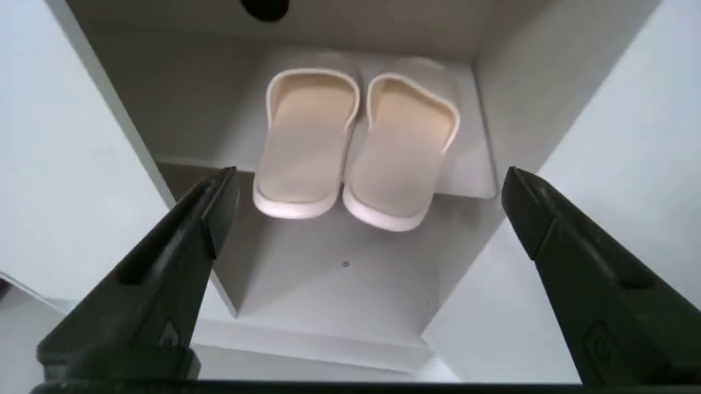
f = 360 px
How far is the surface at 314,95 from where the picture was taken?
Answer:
365 millimetres
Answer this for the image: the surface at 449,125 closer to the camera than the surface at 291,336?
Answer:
yes
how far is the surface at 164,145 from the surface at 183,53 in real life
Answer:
148 millimetres
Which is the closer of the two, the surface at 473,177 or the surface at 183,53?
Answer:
the surface at 473,177
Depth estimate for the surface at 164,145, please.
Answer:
359 millimetres
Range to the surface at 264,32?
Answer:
473 millimetres
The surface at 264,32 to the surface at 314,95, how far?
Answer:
175 millimetres
